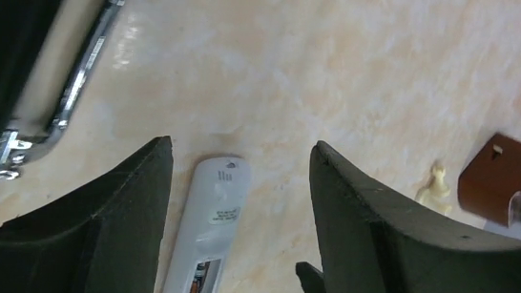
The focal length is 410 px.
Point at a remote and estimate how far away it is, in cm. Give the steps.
Location: (208, 231)
Endpoints: (177, 236), (229, 250)
Apparent size = √((229 - 177)² + (250 - 236)²) = 54 px
True size ≈ 4.0 cm
Depth = focal length · true size / apparent size = 410 · 4.0 / 54 = 30.4 cm
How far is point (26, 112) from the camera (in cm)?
20.5
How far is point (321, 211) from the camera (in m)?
0.125
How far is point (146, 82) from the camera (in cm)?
24.2
